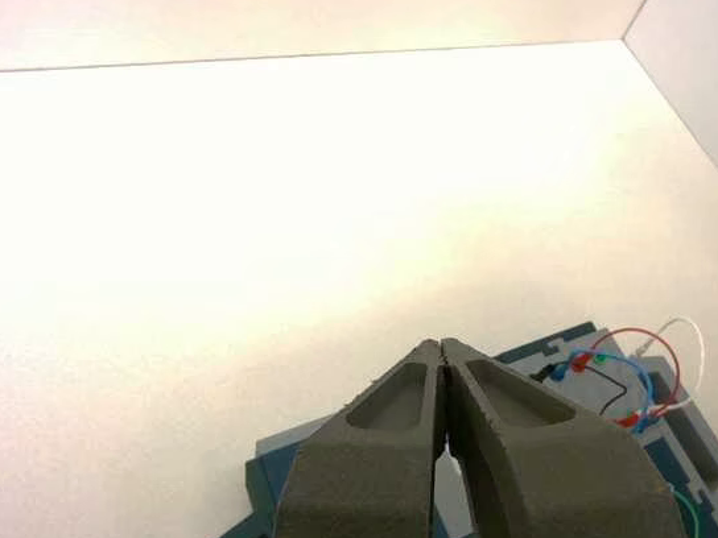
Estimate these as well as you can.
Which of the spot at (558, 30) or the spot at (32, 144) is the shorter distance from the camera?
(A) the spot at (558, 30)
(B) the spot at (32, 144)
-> B
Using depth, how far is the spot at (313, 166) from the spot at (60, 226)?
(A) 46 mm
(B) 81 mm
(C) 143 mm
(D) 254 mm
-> D
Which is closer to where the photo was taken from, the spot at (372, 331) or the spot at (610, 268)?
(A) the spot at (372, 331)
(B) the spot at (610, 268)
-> A
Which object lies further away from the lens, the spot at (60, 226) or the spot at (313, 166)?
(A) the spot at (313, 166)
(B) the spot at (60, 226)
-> A
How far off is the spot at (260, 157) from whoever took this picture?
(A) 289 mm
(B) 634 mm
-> B
